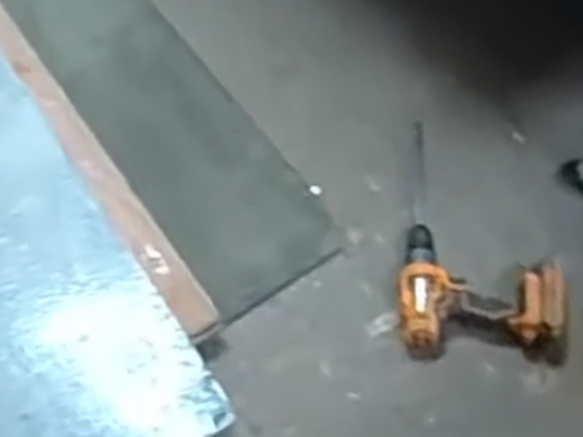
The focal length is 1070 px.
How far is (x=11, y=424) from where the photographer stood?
1.403 metres

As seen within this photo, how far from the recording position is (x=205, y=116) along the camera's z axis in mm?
1705

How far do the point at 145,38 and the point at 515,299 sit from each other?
746mm

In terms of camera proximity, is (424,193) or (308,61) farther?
(308,61)

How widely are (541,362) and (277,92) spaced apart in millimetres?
626

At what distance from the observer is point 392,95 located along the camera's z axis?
5.871ft

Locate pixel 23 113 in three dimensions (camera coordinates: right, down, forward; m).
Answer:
(-0.421, -0.164, 1.648)

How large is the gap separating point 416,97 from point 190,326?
56.8 centimetres

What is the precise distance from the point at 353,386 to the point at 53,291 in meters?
0.449

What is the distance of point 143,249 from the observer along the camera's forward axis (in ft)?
5.124

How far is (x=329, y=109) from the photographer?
1.798 m

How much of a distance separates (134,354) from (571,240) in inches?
26.34

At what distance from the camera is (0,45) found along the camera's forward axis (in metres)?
1.722

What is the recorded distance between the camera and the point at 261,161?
65.98 inches

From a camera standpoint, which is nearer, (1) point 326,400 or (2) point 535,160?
(1) point 326,400

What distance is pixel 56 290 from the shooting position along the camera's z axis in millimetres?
1520

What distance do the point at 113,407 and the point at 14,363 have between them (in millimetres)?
157

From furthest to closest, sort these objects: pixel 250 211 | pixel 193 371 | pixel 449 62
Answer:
pixel 449 62 → pixel 250 211 → pixel 193 371

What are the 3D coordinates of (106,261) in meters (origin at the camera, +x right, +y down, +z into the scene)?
(-0.270, 0.063, 1.544)

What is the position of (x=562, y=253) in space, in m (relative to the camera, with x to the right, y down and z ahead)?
(0.401, 0.052, 1.626)

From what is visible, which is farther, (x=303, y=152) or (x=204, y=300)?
(x=303, y=152)

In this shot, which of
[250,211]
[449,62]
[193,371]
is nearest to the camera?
[193,371]

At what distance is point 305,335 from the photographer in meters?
1.559
